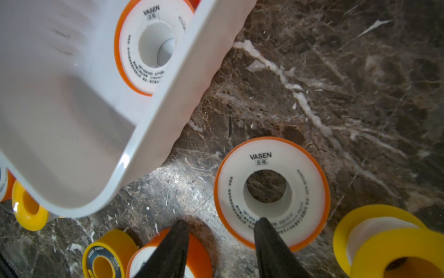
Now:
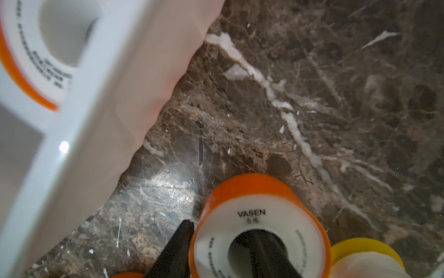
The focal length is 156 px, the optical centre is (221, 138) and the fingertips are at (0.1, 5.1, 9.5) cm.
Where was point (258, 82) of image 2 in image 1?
[273, 71]
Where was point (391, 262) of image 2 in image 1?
[409, 223]
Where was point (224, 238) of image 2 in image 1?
[240, 177]
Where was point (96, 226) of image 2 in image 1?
[152, 187]
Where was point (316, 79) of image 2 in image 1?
[320, 64]
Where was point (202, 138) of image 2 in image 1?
[231, 116]
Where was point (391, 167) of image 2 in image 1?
[401, 134]
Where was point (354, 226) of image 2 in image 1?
[370, 192]
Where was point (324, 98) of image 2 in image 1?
[328, 78]
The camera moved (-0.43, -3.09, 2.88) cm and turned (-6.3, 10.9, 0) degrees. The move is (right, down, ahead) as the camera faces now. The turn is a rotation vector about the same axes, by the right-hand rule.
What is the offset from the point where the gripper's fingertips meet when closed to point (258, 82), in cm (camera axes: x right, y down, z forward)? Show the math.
In image 1: (273, 71)
Lens distortion: small, but non-square pixels can throw off triangulation
Depth by eye ≈ 9.0 cm
Right of the camera ≈ 2.2 cm
Down from the camera ≈ -3.0 cm
Offset = (right, down, depth) − fingertips = (2.2, -3.0, 9.0) − (0.1, 5.1, 9.5) = (2.1, -8.1, -0.5) cm
Between the fingers? no
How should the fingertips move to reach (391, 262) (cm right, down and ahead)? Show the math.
In image 1: (409, 223)
Lens distortion: small
Corrected for the turn = (409, 223) rotated by (6.3, -10.9, 0) degrees = (343, 190)
Disparity in y = 190 − 262 = -72 px
Pixels from centre = 190 − 138 = 52 px
Depth = (focal length × move down − pixels from centre × move ahead) / disparity = (156 × (-3.09) − 52 × 2.88) / (-72) = (-482.04 − 149.76) / (-72) = -631.8 / (-72) = 8.8 cm
Right of the camera ≈ 9.6 cm
Down from the camera ≈ 6.6 cm
Offset = (right, down, depth) − fingertips = (9.6, 6.6, 8.8) − (0.1, 5.1, 9.5) = (9.5, 1.5, -0.7) cm
Between the fingers? no
